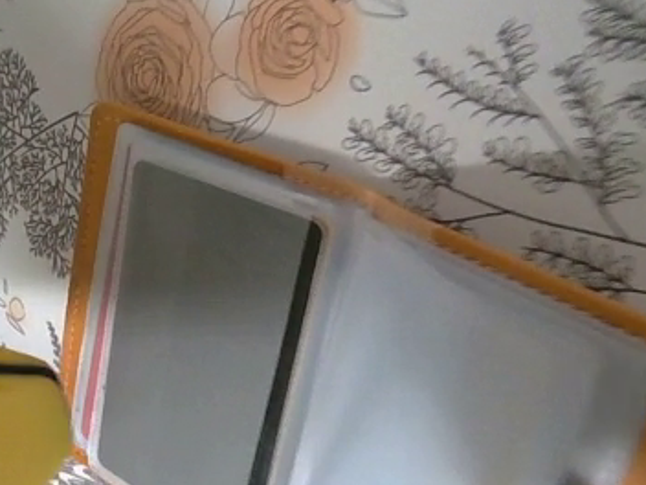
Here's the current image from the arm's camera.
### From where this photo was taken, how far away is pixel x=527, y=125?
~5 inches

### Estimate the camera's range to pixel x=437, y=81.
~6 inches

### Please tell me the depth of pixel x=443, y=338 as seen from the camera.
~5 inches

